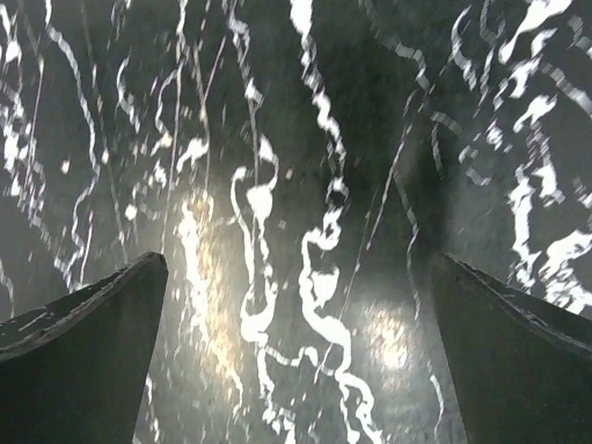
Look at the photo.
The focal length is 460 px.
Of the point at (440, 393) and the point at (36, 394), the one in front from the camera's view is the point at (36, 394).
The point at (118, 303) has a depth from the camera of 11.3cm.
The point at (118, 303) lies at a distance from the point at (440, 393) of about 22.1cm.
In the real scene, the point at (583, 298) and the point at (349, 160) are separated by 15.3cm, point to point.
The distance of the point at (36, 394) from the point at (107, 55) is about 23.1cm.
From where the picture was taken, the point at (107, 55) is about 26.1cm away.
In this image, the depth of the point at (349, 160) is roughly 25.4cm.
